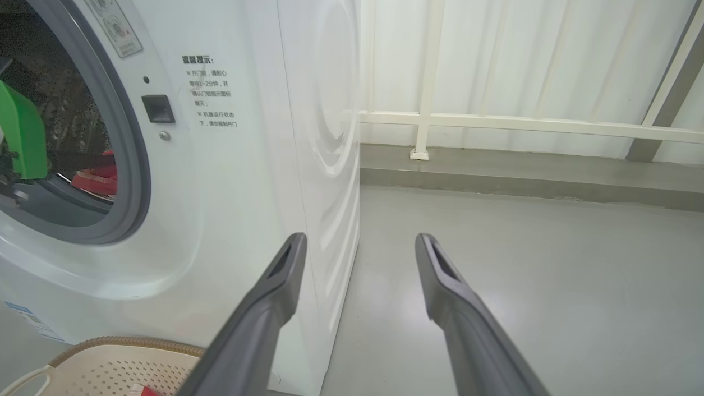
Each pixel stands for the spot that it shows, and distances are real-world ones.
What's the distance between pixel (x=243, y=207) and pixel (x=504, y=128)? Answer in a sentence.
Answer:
It's about 0.997 m.
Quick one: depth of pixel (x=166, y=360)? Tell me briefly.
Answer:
Estimated at 0.364 m.
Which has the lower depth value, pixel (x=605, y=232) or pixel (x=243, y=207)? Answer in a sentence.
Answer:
Pixel (x=243, y=207) is the nearer one.
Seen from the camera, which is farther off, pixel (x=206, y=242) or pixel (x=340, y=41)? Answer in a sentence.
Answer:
Pixel (x=340, y=41) is more distant.
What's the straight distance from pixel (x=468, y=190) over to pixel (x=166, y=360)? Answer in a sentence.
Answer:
That's roughly 0.943 m.
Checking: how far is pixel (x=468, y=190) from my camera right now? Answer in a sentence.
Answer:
It's roughly 0.981 m from the lens.
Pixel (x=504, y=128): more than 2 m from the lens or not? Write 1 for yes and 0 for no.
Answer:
0
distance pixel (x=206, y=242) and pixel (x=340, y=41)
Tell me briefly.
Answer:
Approximately 0.288 m.
